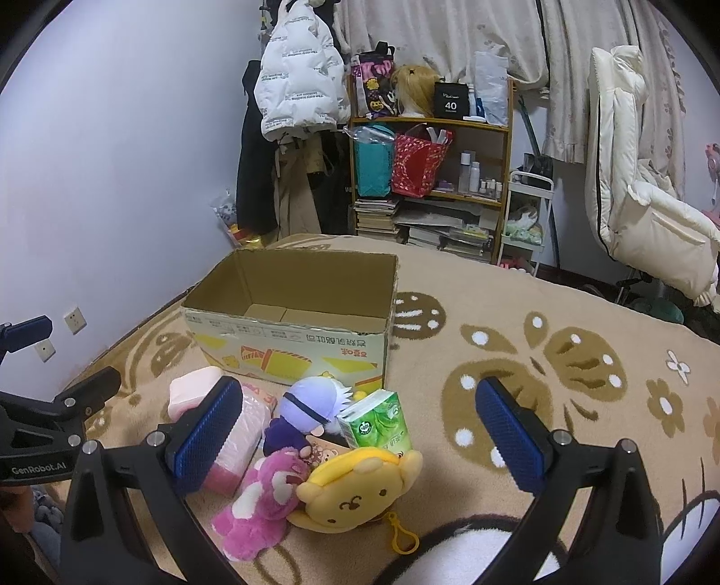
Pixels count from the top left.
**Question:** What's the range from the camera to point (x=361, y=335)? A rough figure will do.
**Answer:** 25 centimetres

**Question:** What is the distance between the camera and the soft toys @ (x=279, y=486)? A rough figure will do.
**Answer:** 18 centimetres

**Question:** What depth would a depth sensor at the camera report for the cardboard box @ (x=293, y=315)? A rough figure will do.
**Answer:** 43 centimetres

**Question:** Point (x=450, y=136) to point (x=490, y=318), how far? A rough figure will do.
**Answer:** 84 centimetres

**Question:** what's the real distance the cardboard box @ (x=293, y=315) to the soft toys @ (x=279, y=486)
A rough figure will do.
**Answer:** 28 centimetres

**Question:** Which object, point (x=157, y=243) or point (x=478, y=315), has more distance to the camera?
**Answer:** Point (x=157, y=243)

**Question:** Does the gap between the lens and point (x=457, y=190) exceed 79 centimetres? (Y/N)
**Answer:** Y

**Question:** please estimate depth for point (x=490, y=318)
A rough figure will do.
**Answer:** 41 centimetres

